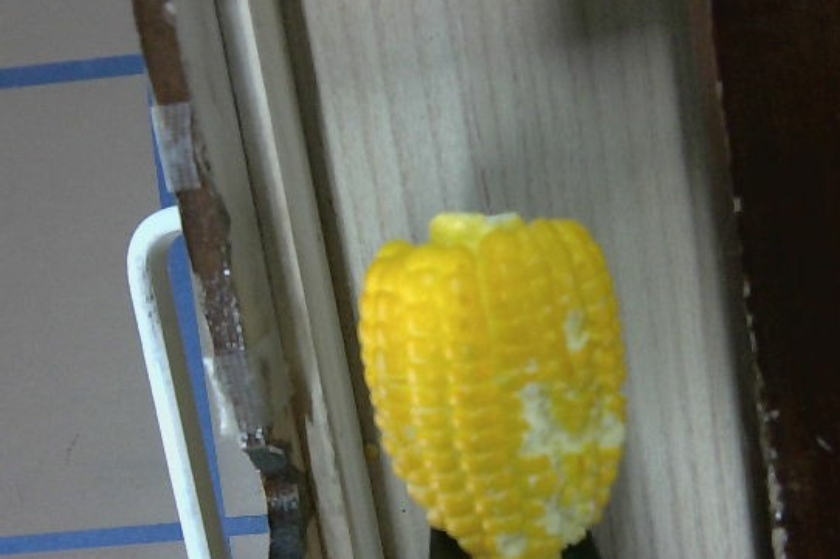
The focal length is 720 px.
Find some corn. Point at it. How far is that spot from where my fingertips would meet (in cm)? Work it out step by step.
Where the fingertips would meet: pixel (506, 549), depth ≈ 16.0 cm
Corn: pixel (493, 352), depth ≈ 12.4 cm
Ahead = object depth - fingertip depth = 12.4 - 16.0 = -3.6 cm
Right of the fingertips ≈ -0.5 cm
Down from the fingertips ≈ -4.7 cm
Total distance = sqrt(ahead^2 + right^2 + down^2) = sqrt((-3.6)^2 + (-0.5)^2 + (-4.7)^2) = 5.9 cm
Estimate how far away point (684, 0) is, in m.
0.232
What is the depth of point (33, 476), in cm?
37.6
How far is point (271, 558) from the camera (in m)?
0.195
